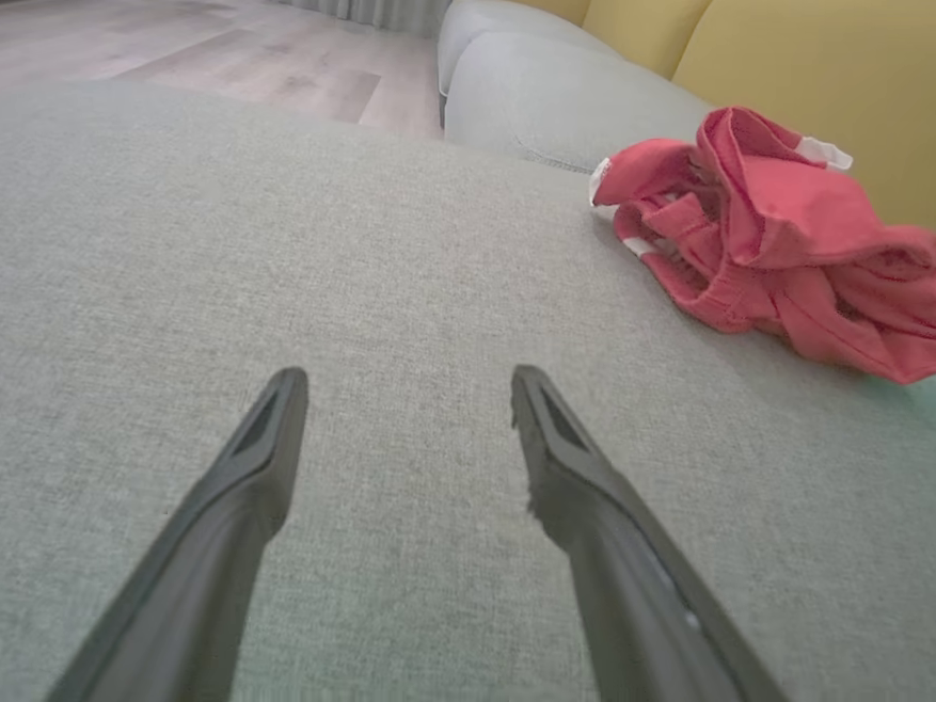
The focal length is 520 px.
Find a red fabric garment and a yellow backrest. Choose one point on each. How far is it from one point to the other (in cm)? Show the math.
Red fabric garment: at (750, 225), depth ~ 22.6 cm
Yellow backrest: at (921, 68), depth ~ 72.4 cm
Gap in the image plane ~ 70.0 cm
Depth gap = 72.4 - 22.6 = 49.8 cm
Distance = sqrt(gap in the image plane**2 + depth gap**2) = sqrt(70.0**2 + 49.8**2) = 85.9 cm
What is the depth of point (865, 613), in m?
0.165
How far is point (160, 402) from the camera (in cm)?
17.1
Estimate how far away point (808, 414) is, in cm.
22.4
